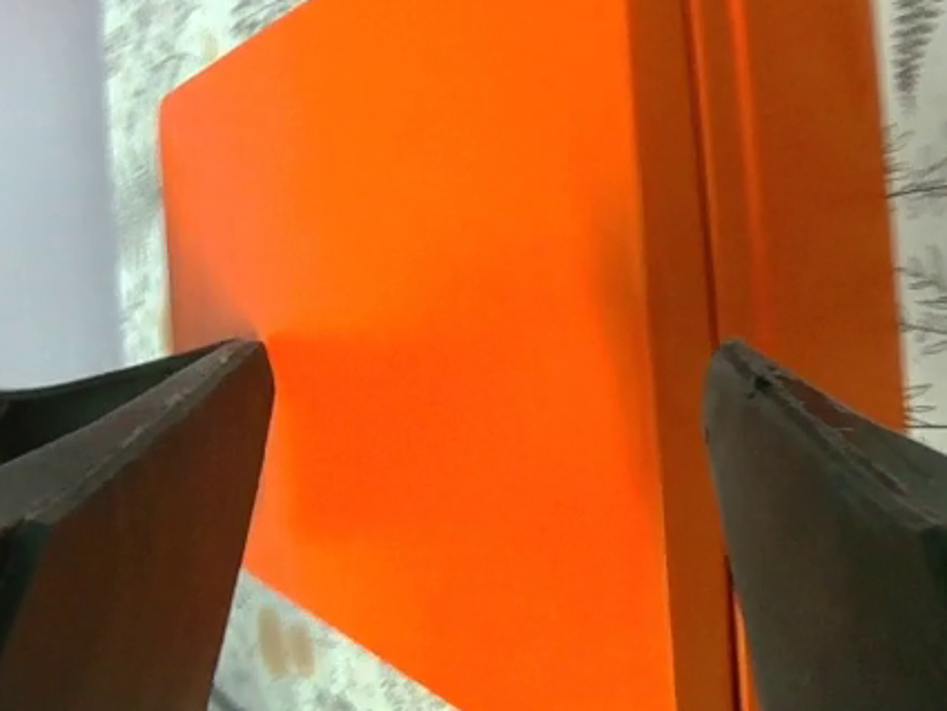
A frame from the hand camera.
Please report the distance between the fingertips and the orange box seen at column 529, row 177.
Options: 3.2 cm | 6.9 cm
-> 6.9 cm
